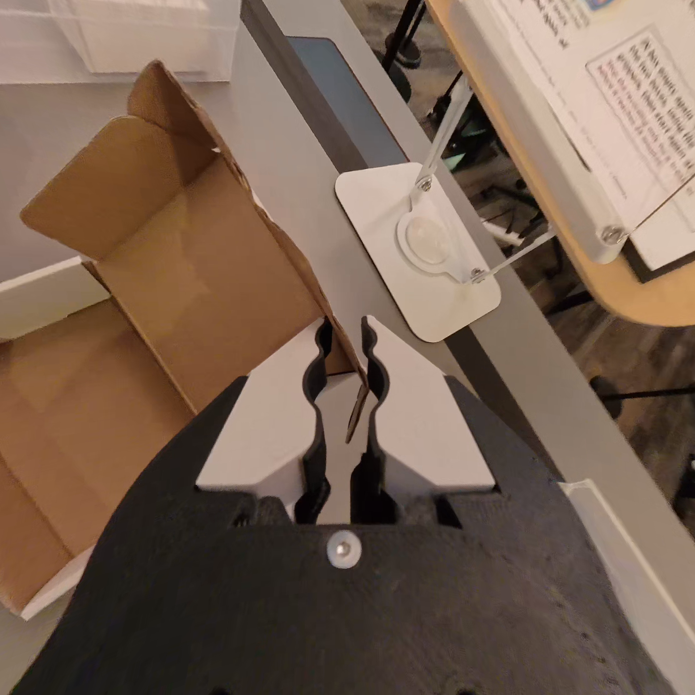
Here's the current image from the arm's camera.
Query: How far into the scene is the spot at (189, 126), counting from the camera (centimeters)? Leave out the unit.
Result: 14.0
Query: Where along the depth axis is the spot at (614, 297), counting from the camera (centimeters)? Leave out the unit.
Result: 20.0
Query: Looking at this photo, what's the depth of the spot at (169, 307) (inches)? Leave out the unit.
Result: 6.9
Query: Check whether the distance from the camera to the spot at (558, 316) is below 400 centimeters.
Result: yes
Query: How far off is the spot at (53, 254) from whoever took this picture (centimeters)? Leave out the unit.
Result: 21.8
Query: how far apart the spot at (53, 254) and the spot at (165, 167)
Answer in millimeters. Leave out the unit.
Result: 144
